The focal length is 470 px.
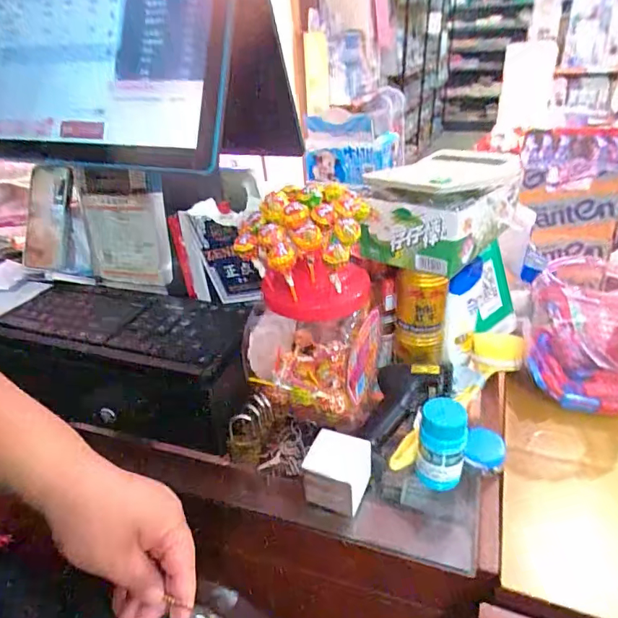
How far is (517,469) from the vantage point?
1.678 feet

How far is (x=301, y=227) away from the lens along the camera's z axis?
1.454 feet

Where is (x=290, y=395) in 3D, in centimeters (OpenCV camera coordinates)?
(-2.1, 9.9, 53.6)

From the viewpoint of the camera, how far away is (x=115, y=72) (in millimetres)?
499

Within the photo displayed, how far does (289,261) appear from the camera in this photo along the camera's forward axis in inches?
17.30

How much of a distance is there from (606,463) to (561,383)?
10.2cm

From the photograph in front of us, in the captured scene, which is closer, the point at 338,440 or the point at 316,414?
the point at 338,440

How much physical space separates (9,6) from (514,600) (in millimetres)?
796

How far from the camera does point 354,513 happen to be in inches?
18.52

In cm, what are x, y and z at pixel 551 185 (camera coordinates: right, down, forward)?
(111.3, -56.9, 214.3)

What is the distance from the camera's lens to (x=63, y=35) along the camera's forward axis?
52.2 cm

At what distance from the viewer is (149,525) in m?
0.341

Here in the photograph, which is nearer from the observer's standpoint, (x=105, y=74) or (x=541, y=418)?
(x=105, y=74)

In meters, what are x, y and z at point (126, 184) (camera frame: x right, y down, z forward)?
(-0.223, -0.152, 0.569)

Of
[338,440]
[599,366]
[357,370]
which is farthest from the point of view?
[599,366]

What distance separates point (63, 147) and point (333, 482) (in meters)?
0.473

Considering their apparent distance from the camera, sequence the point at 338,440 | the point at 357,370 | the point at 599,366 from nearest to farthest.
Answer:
the point at 338,440 → the point at 357,370 → the point at 599,366

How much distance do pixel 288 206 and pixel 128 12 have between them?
0.272 metres

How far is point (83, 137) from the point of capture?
51.0 centimetres

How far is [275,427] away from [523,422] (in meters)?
0.300

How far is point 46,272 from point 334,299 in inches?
17.58

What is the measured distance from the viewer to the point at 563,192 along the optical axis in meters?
2.142

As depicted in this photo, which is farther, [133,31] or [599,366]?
[599,366]
